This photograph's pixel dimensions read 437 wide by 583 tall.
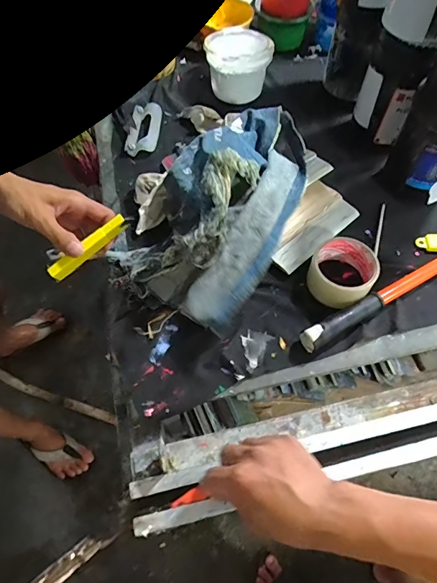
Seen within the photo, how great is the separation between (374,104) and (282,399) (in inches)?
31.07

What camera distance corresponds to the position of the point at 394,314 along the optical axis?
1.835 ft

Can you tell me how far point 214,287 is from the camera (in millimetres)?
509

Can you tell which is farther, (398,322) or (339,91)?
(339,91)

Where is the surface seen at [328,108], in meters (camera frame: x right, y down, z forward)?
(0.212, -0.354, 0.783)

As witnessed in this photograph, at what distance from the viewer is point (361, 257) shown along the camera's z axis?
0.574m

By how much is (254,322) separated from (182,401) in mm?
142

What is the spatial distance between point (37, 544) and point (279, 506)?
114.7cm

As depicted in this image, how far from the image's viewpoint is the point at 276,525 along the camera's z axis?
338mm

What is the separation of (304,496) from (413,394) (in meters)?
0.240

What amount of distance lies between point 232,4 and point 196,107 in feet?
1.106

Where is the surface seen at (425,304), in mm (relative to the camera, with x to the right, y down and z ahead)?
(293, 19, 571)

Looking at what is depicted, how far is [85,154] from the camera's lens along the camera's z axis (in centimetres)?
70.2

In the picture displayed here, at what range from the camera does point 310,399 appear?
1121mm

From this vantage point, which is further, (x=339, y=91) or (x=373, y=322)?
(x=339, y=91)

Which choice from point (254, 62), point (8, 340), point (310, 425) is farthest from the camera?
point (8, 340)

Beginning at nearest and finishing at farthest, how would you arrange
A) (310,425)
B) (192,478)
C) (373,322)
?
(192,478)
(310,425)
(373,322)

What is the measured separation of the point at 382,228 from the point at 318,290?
168 millimetres

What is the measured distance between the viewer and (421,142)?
584 mm

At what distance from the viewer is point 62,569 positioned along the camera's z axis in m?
0.394

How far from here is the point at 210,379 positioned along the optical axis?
51.2 centimetres

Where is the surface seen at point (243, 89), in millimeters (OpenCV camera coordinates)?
(46, -375, 754)

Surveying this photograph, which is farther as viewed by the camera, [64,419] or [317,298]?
[64,419]
